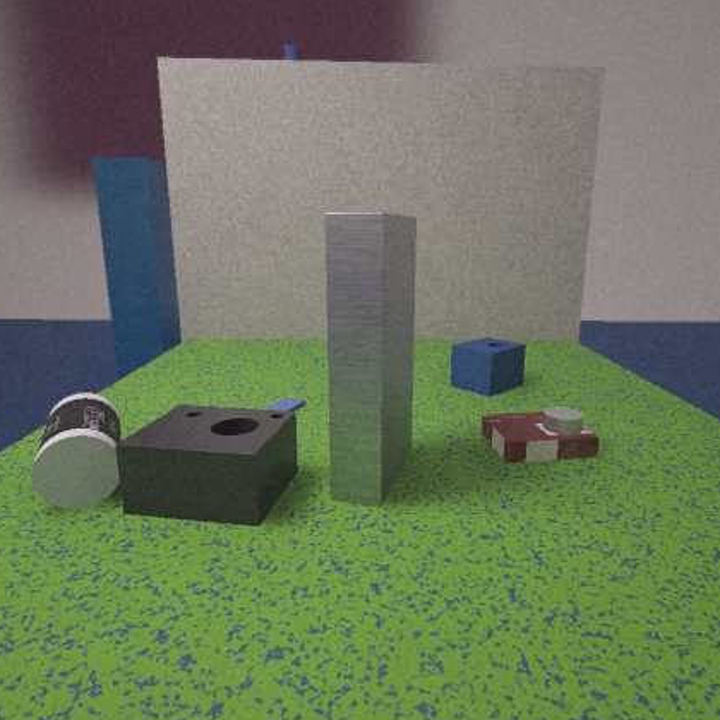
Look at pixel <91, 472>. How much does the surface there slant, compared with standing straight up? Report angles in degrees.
0
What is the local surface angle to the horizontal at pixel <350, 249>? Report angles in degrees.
90
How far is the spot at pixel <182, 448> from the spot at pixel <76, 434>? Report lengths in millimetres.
84
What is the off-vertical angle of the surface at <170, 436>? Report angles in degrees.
90
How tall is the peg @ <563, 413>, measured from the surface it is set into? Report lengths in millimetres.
15
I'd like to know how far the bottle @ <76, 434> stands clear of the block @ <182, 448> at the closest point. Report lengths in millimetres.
11
